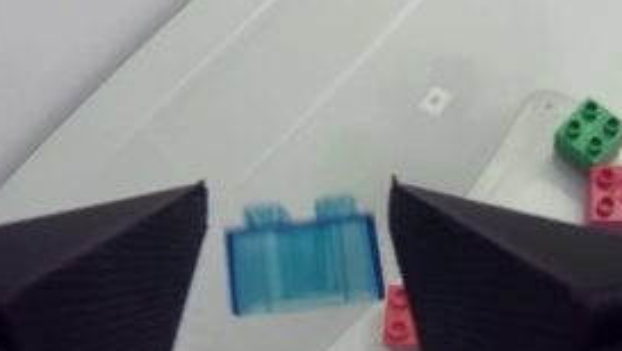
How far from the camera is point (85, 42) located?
1.388 feet

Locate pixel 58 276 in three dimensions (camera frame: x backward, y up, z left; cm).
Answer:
(-5.1, -1.2, 2.7)

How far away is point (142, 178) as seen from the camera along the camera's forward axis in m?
0.373

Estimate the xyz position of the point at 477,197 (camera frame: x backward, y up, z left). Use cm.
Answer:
(-28.2, -1.5, -9.3)

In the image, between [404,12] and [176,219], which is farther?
[404,12]

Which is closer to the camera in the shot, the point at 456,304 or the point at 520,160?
the point at 456,304

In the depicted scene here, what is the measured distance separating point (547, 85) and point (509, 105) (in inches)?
1.19

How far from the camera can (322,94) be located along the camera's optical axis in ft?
0.608

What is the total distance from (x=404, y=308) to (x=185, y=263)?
175 millimetres

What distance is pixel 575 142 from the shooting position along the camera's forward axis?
0.836 feet

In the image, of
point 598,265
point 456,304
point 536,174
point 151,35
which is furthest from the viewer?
point 151,35

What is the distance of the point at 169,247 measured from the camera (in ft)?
0.283

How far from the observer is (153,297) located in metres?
0.081

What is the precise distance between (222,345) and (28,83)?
287 mm

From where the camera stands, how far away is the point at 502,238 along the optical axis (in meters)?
0.066

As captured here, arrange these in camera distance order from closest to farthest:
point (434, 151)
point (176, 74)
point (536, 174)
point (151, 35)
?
point (536, 174) < point (434, 151) < point (176, 74) < point (151, 35)

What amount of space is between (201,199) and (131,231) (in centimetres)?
3.2

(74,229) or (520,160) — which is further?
(520,160)

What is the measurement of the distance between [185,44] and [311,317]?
27.0 centimetres

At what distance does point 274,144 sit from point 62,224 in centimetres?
11.7

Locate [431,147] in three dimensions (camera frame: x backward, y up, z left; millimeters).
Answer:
(-306, 16, -73)

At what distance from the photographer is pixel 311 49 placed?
0.558 feet

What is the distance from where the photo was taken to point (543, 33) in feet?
1.045
